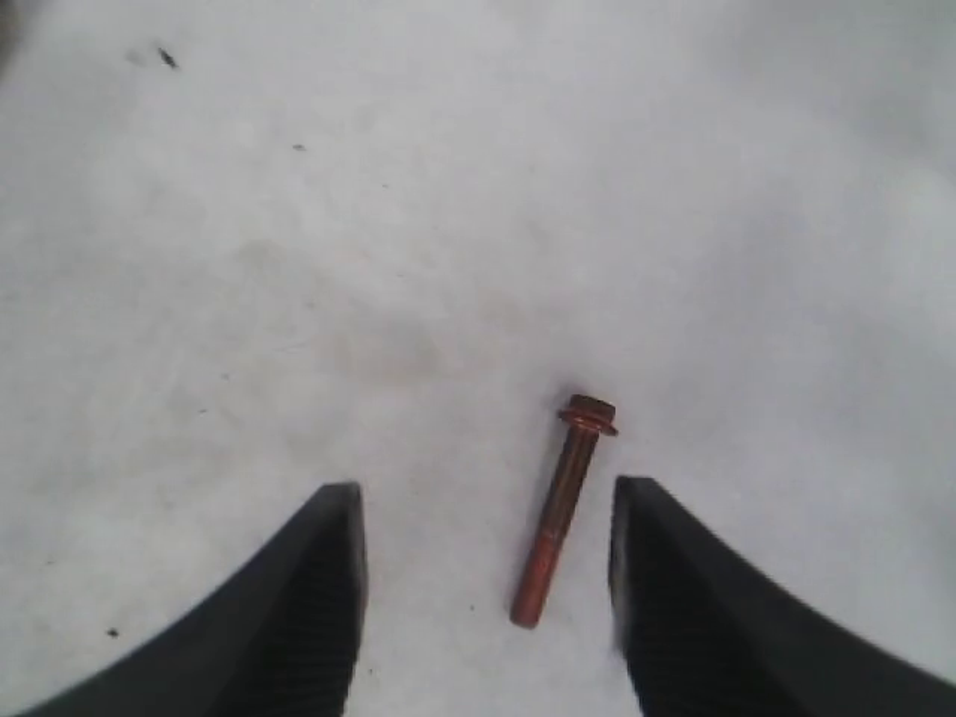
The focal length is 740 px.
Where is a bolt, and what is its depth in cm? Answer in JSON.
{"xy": [563, 508], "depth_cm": 24.4}
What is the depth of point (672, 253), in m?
0.286
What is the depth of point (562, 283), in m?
0.270
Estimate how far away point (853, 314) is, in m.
0.300
